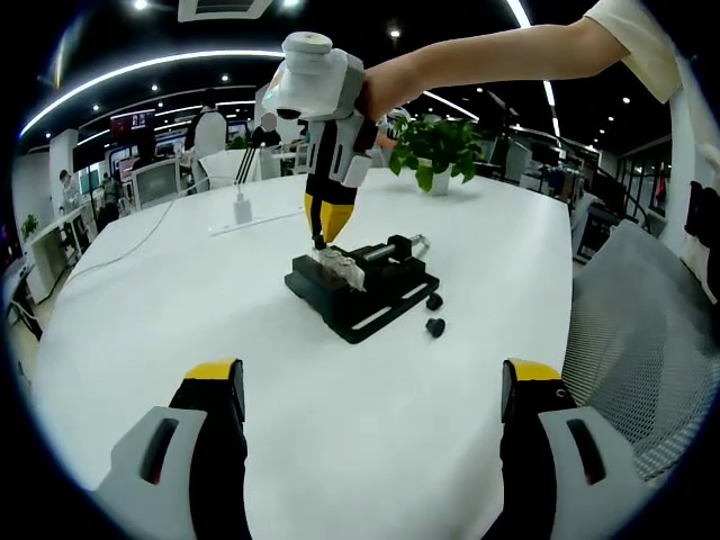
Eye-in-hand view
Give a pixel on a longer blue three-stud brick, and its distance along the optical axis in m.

There isn't a longer blue three-stud brick in this view.

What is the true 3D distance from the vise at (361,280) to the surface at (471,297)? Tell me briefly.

roughly 0.145 m

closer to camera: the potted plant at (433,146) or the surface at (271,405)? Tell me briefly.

Looks like the surface at (271,405).

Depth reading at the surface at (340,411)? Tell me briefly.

Roughly 0.145 m.

